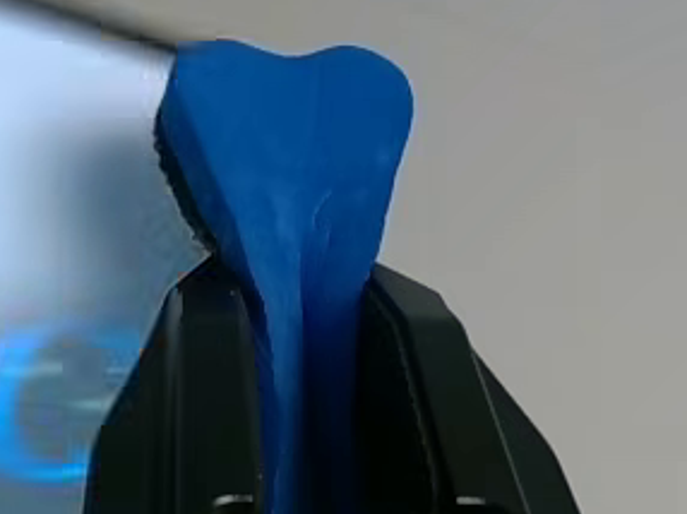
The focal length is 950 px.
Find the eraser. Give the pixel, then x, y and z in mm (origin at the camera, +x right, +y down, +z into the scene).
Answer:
(289,176), at (-7, -11, 128)

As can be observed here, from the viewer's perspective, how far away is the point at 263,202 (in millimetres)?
126

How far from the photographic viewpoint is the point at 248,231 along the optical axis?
124 millimetres

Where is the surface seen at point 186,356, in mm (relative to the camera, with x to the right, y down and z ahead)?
(-17, 11, 104)

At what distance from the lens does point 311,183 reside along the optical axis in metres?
0.13

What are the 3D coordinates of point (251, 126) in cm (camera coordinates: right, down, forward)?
(-1.3, -1.8, 12.9)

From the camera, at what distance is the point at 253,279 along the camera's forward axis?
0.12 metres

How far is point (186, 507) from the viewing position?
0.282 feet

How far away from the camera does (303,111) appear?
0.13 meters

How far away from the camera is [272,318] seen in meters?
0.12

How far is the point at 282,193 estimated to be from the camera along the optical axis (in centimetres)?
12.7
